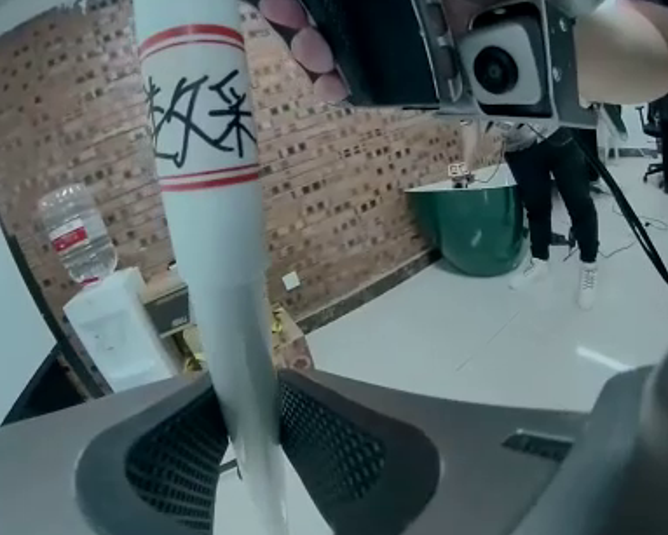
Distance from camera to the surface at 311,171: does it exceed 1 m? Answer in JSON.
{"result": true}
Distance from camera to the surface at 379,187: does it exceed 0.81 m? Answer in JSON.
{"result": true}
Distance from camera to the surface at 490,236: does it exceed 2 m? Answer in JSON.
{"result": false}
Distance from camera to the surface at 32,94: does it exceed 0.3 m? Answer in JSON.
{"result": true}
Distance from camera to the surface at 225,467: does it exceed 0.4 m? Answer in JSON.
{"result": true}
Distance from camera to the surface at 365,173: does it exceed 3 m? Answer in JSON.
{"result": false}
